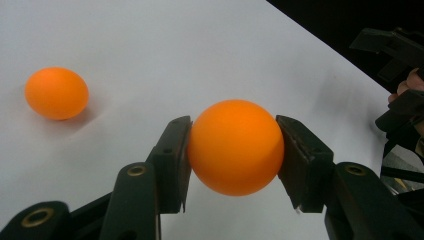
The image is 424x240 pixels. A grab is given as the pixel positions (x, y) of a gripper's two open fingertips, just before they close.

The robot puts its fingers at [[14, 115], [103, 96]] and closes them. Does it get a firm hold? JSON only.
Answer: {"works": true}

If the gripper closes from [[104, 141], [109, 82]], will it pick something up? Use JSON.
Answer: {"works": false, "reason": "misses"}

